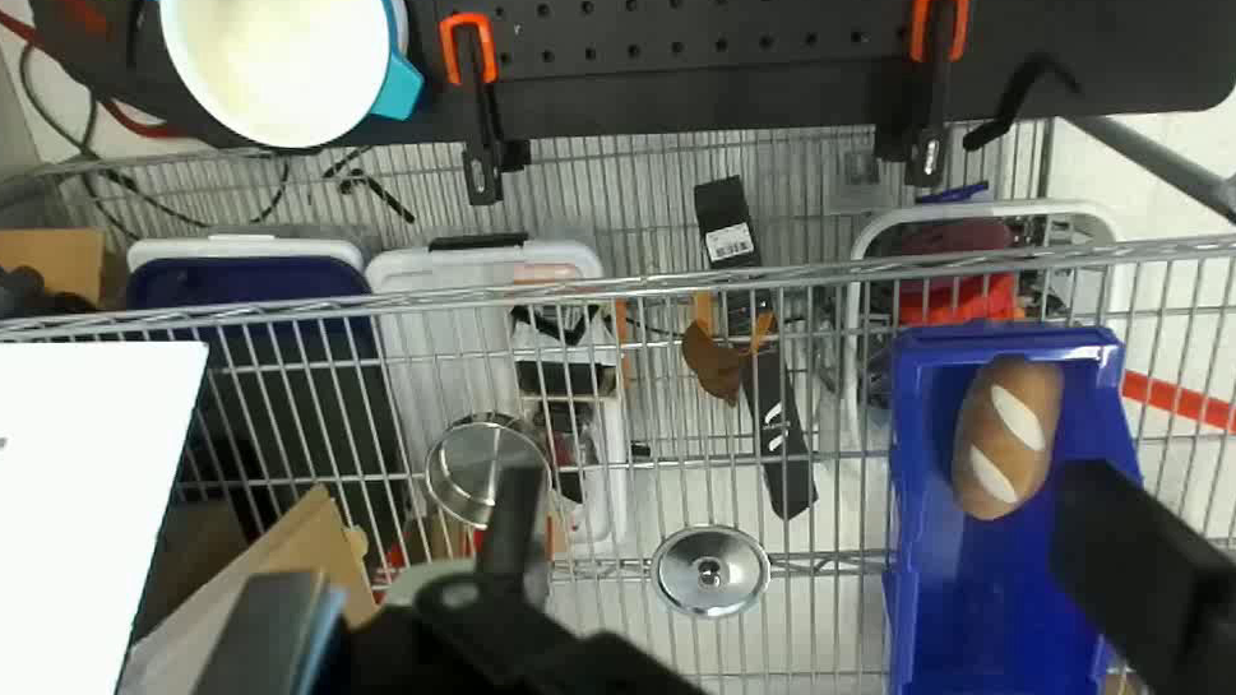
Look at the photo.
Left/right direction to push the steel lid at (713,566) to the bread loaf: right.
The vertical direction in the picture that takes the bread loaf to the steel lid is down.
